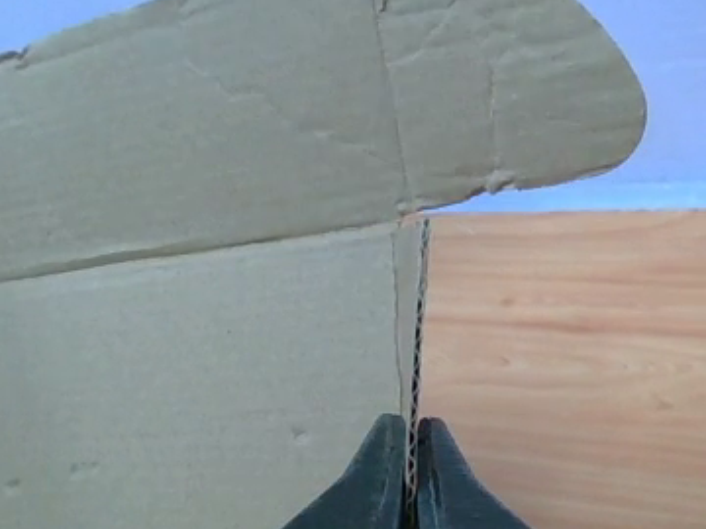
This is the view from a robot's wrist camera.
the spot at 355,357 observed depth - 169 millimeters.
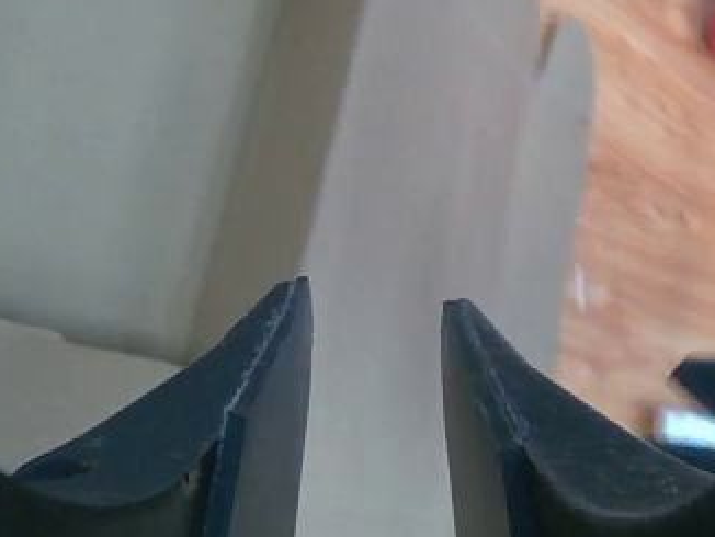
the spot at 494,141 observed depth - 480 millimeters.
